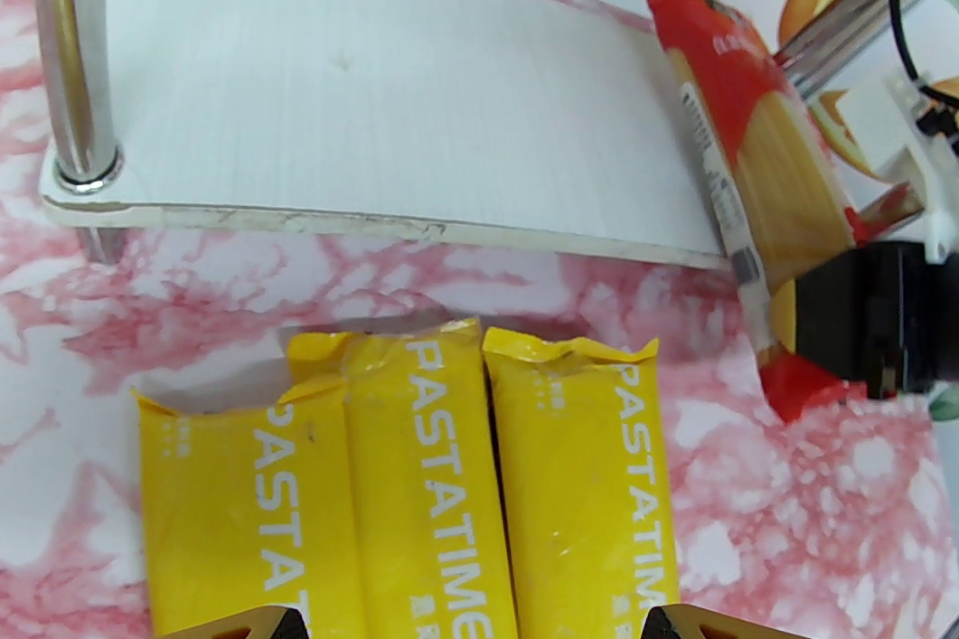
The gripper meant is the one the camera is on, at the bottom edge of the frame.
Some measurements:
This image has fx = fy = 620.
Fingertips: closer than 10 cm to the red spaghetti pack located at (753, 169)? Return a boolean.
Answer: false
